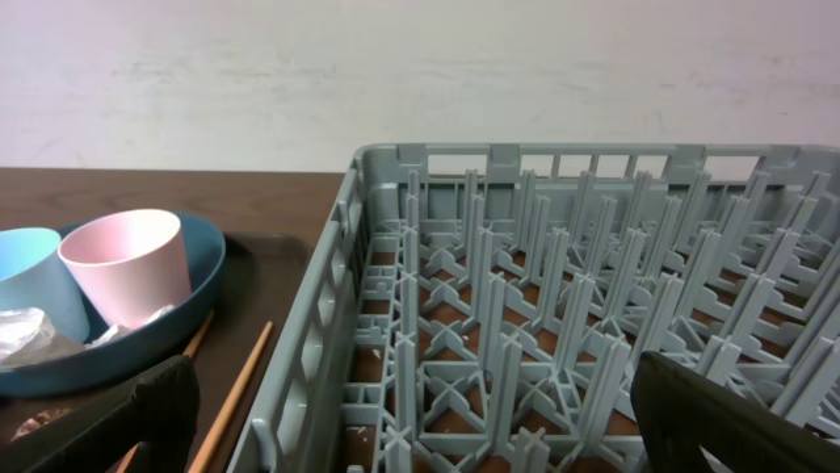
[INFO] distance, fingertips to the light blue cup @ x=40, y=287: 0.305 meters
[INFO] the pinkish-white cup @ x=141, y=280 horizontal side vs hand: left
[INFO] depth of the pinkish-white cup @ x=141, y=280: 0.287 meters
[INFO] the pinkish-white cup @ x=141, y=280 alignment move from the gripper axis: left 0.188 meters, down 0.076 meters
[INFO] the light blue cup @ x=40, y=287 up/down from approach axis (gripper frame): down 0.075 meters
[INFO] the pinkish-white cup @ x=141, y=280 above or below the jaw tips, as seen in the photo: above
